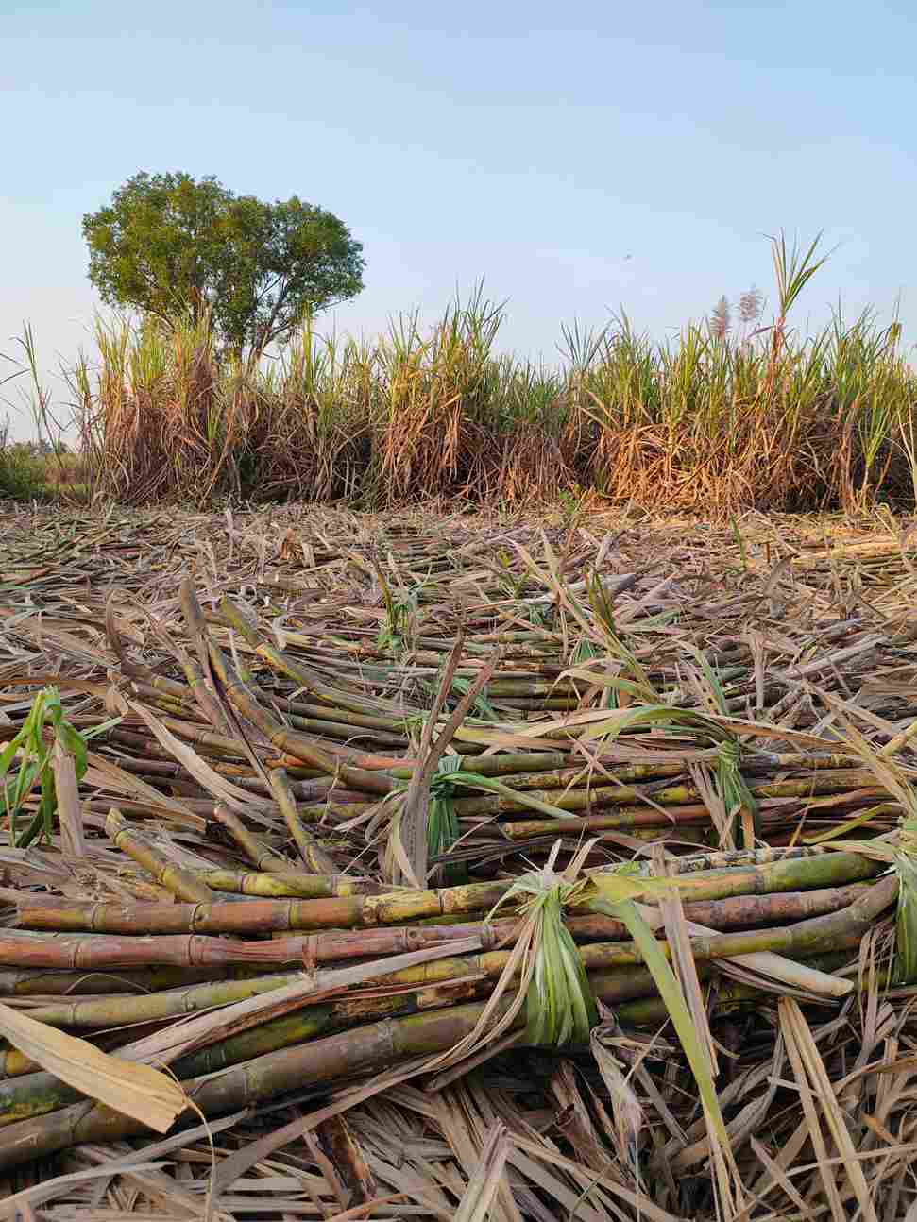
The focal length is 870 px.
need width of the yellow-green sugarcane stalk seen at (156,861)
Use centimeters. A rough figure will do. 3 centimeters
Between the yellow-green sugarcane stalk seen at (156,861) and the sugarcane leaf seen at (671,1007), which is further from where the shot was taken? the yellow-green sugarcane stalk
